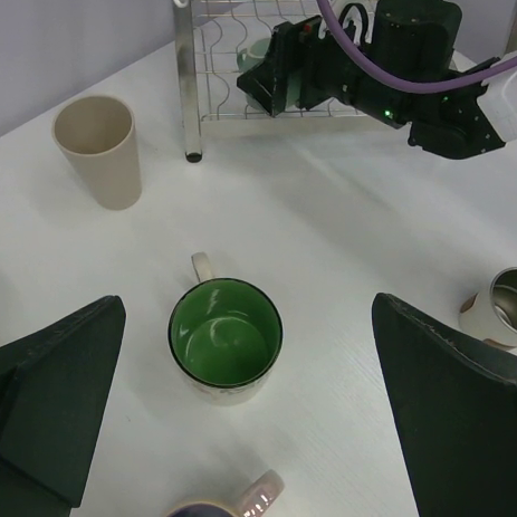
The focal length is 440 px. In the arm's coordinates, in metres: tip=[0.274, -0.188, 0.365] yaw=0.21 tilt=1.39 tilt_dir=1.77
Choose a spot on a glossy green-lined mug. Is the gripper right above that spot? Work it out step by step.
Glossy green-lined mug: at (223, 326)
Where the gripper would land: (241, 434)
Error right in the picture ≈ -0.022 m
Error up in the picture ≈ 0.110 m
Picture right, in the arm's axes = (cos(yaw), sin(yaw)) = (cos(0.21), sin(0.21)) = (0.978, 0.208)
Picture up, in the arm's axes = (-sin(yaw), cos(yaw)) = (-0.208, 0.978)
Move = error right × picture right + error up × picture up = -0.022 × (0.978, 0.208) + 0.110 × (-0.208, 0.978) = (-0.044, 0.103) m
Goal = tip + move = (0.274, -0.188) + (-0.044, 0.103) = (0.230, -0.085) m
Distance to move = √((-0.044)² + 0.103²) = 0.112 m
Lined up (within 0.02 m)? 0.112 ≥ 0.02, so no
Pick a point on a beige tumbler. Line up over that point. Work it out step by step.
Beige tumbler: at (95, 128)
Where the gripper would land: (241, 434)
Error right in the picture ≈ -0.175 m
Error up in the picture ≈ 0.321 m
Picture right, in the arm's axes = (cos(yaw), sin(yaw)) = (cos(0.21), sin(0.21)) = (0.978, 0.208)
Picture up, in the arm's axes = (-sin(yaw), cos(yaw)) = (-0.208, 0.978)
Move = error right × picture right + error up × picture up = -0.175 × (0.978, 0.208) + 0.321 × (-0.208, 0.978) = (-0.238, 0.278) m
Goal = tip + move = (0.274, -0.188) + (-0.238, 0.278) = (0.036, 0.090) m
Distance to move = √((-0.238)² + 0.278²) = 0.366 m
Lined up before moving (within 0.02 m)? 0.366 ≥ 0.02, so no
